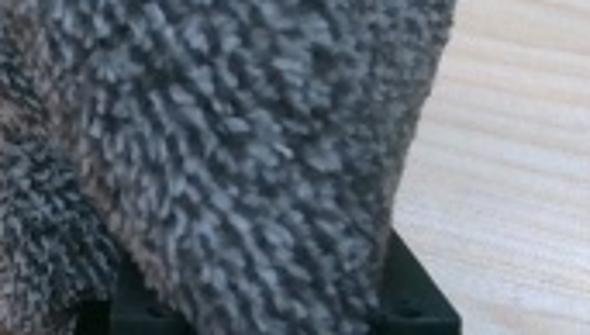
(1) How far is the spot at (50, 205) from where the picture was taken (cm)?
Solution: about 9.0 centimeters
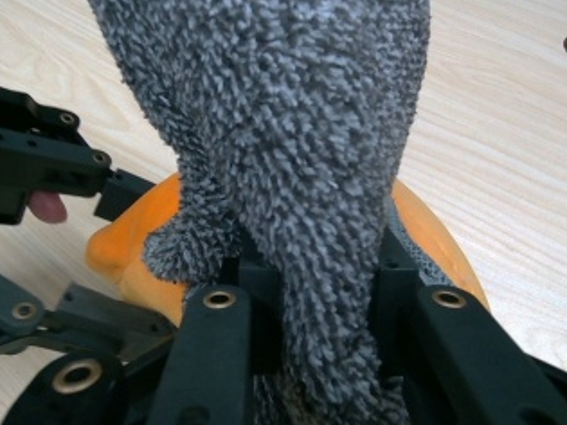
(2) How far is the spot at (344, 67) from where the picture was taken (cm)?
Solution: about 7.1 centimeters
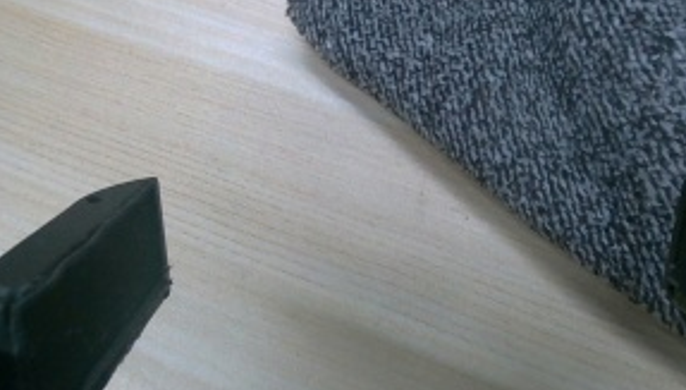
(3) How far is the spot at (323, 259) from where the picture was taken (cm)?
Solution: about 13.8 centimeters
